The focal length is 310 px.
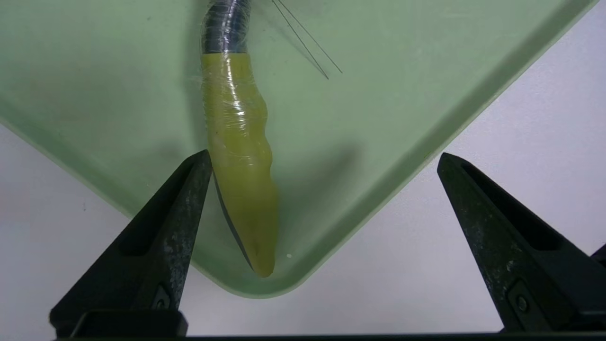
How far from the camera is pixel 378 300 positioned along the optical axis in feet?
0.652

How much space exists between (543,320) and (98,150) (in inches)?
7.59

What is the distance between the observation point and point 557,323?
65mm

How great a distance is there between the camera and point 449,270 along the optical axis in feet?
0.646

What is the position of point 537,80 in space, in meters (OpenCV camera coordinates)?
(0.132, -0.052, 0.170)

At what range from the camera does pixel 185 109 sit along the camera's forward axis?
0.522 ft

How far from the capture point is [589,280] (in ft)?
0.218

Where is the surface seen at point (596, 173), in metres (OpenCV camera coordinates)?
(0.182, 0.000, 0.187)

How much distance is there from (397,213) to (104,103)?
173 mm

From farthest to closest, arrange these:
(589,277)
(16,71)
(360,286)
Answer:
(360,286)
(16,71)
(589,277)

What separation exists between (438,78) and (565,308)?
0.130m

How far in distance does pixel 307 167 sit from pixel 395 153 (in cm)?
5.1

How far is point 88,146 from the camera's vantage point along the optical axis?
160 mm

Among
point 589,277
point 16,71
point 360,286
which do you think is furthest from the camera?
point 360,286

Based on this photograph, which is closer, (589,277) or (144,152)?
(589,277)

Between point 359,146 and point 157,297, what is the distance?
0.126 m

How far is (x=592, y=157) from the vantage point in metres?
0.184

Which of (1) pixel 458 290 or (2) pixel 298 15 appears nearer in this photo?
(2) pixel 298 15

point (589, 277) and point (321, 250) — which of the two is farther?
point (321, 250)

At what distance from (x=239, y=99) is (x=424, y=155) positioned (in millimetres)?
106

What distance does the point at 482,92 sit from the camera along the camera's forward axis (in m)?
0.166

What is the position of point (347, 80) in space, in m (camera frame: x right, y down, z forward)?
(0.024, -0.049, 0.162)

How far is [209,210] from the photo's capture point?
0.569ft
